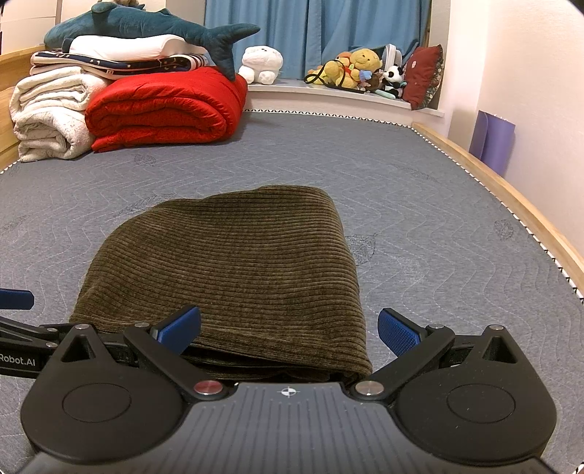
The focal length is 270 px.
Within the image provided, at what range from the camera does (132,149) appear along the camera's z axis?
84.3 centimetres

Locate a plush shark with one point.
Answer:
(145, 26)

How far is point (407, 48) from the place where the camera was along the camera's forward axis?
146.9 centimetres

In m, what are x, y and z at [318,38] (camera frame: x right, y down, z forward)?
(0.201, -1.496, 1.519)

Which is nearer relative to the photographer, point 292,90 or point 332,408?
point 332,408

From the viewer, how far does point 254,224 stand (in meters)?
0.337

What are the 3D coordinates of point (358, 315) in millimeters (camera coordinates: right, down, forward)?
(61, 62, 235)

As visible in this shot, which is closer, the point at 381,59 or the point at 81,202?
the point at 81,202

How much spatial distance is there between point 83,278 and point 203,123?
658 millimetres

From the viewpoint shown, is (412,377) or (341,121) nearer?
(412,377)

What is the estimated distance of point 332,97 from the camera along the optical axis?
1246 mm

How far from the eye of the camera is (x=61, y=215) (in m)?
0.474

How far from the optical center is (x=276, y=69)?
1.234m

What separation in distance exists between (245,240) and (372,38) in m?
2.030

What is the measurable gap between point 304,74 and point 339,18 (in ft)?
1.772

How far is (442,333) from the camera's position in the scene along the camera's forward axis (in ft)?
0.264

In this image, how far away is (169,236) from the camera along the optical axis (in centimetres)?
30.8

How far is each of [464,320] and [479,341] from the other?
302mm
